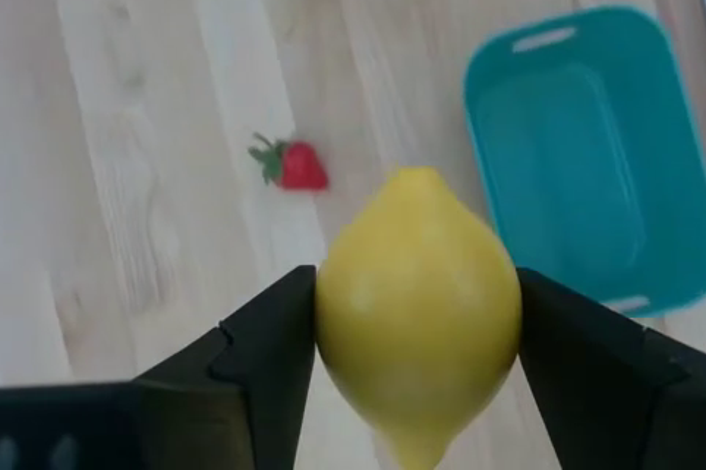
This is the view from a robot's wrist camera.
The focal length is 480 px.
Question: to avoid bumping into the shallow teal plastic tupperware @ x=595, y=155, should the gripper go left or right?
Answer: left

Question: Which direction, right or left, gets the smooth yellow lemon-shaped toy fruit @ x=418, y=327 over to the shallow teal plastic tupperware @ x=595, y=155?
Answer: right

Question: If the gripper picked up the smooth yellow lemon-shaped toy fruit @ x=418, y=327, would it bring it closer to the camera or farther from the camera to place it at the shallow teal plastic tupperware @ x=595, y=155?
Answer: farther

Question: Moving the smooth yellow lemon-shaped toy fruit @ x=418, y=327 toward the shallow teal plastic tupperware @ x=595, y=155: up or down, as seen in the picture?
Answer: up

